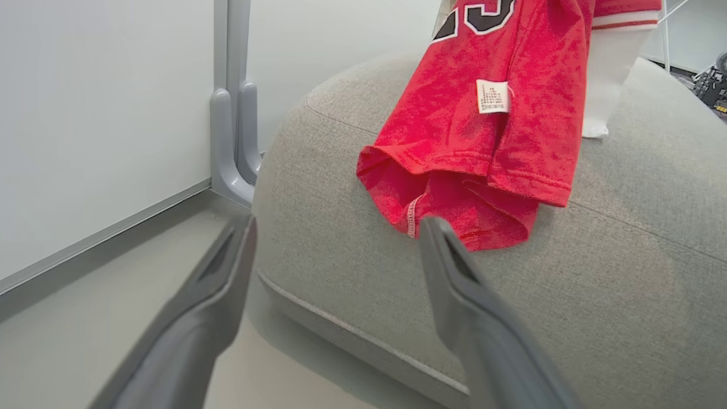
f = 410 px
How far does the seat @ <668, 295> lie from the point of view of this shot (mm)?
320 mm.
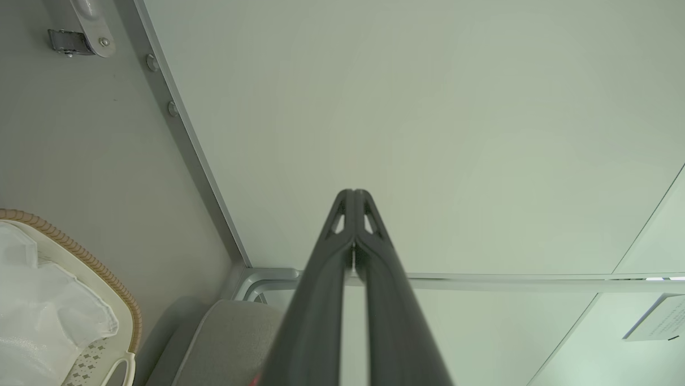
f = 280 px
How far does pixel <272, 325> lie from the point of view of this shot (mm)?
626 mm.
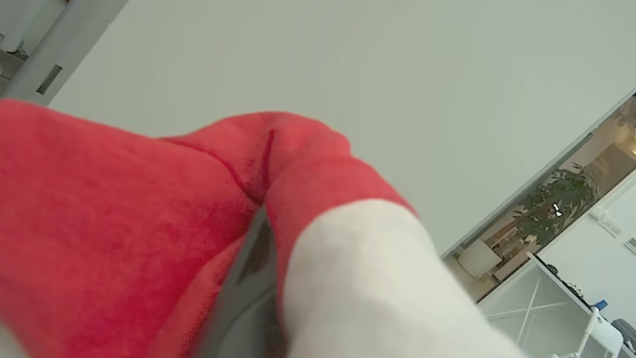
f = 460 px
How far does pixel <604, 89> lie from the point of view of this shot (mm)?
1021 mm.
